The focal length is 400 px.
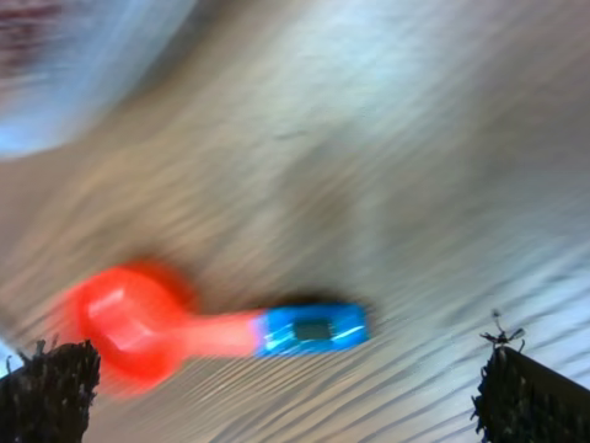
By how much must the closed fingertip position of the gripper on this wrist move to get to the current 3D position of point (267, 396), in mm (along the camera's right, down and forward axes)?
(-15, 66, 133)

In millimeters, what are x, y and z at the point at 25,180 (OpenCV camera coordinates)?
(-160, -24, 234)

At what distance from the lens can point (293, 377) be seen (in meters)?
0.22

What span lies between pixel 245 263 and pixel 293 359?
5.9cm

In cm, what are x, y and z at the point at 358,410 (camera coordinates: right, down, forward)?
(3.4, 10.0, 21.2)

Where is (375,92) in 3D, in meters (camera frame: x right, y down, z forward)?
(0.032, -0.052, 0.160)

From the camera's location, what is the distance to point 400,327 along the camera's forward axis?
0.19 meters

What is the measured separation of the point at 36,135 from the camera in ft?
0.42

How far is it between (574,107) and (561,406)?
0.12 m

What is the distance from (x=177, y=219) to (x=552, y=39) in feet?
0.59

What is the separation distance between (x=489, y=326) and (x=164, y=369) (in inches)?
6.34

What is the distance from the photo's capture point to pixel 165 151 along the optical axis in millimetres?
199

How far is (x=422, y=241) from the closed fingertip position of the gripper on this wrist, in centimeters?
9.9

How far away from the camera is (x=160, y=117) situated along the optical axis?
0.634 feet

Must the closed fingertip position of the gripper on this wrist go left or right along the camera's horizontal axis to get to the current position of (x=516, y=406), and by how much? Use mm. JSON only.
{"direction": "right", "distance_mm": 47}

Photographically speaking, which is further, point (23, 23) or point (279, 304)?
point (279, 304)

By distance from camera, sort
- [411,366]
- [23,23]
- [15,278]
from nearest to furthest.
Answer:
[23,23] → [411,366] → [15,278]

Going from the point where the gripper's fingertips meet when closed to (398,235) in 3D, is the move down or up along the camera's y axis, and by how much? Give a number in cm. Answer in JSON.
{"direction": "up", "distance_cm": 2.8}

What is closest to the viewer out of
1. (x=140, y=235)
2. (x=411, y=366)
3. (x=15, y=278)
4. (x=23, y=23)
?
(x=23, y=23)

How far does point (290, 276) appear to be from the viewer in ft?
0.65

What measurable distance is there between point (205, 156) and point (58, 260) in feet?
0.43

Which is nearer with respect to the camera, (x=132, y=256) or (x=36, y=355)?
(x=132, y=256)

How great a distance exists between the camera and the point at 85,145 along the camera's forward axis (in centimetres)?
21.2

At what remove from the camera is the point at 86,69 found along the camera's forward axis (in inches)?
4.52

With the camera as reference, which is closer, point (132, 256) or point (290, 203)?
point (290, 203)

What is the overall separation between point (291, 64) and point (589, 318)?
160 millimetres

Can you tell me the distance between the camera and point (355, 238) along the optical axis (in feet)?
0.60
